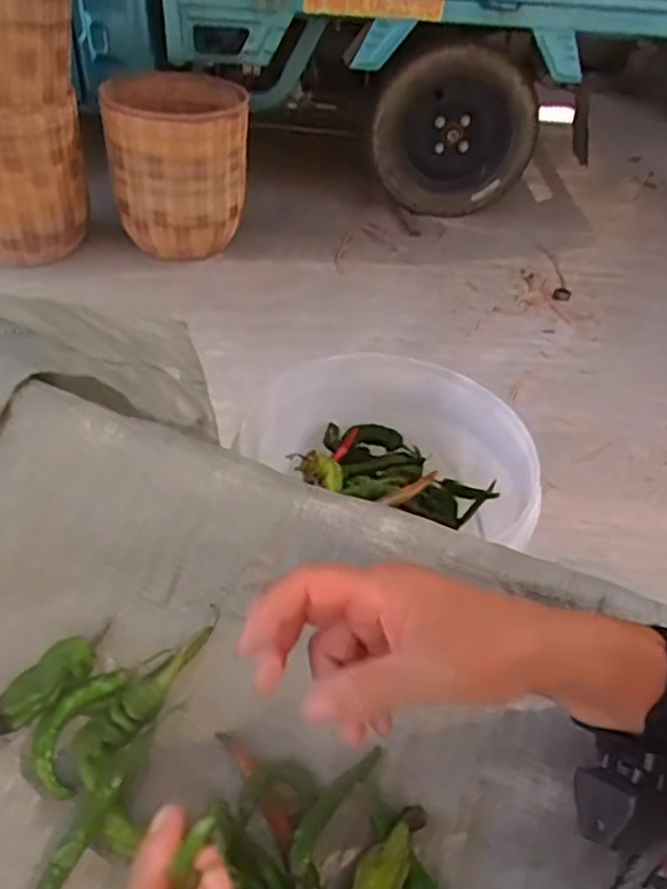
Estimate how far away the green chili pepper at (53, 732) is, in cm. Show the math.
Edge pixels: (119, 668), (55, 798)
Actual span ~ 8.1 cm
Span in pixels = sqrt((119 - 55)**2 + (798 - 668)**2) = 145 px
Focal length ~ 690 px
Distance = focal length * actual span / span in pixels = 690 * 8.1 / 145 = 38.5 cm
